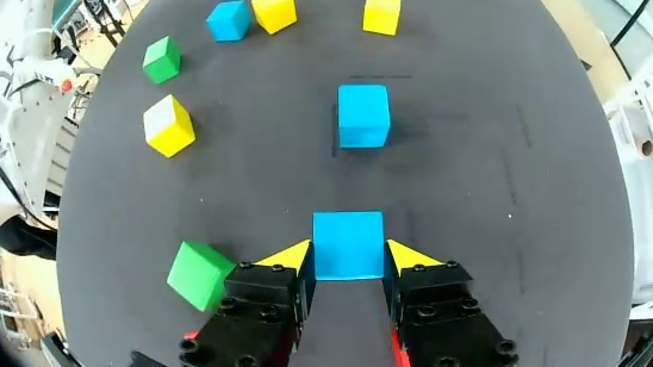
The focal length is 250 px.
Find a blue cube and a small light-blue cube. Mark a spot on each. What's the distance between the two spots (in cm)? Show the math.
Blue cube: pixel (362, 104), depth ≈ 14.9 cm
Small light-blue cube: pixel (229, 20), depth ≈ 18.5 cm
Offset across the image ≈ 15.0 cm
Depth offset = 18.5 − 14.9 = 3.6 cm
Straight-line distance = √(offset across the image² + depth offset²) = √(15.0² + 3.6²) = 15.4 cm
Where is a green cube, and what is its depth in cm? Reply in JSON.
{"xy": [200, 268], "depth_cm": 10.7}
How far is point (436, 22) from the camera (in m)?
0.23
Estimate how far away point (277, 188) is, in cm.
15.7
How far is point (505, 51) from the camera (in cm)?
22.1
